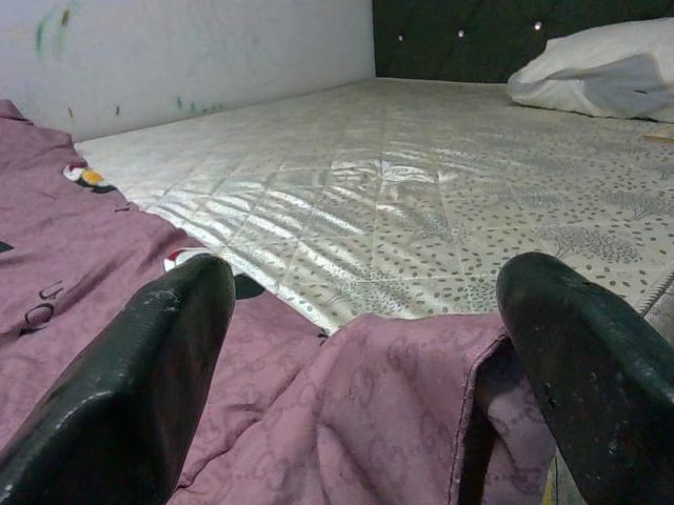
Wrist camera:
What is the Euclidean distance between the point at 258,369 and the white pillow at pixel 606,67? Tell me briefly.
Somewhere around 104.7 cm.

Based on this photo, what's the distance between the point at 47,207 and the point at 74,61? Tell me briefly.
Close to 70.5 cm.

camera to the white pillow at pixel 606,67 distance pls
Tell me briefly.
Roughly 95.1 cm.

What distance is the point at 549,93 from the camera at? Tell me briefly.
It's 105.1 cm away.

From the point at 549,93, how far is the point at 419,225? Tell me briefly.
Around 74.4 cm.

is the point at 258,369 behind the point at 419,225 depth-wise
nope

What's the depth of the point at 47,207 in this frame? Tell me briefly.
Estimated at 66.5 cm.

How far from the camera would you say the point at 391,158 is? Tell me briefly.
Approximately 81.1 cm.

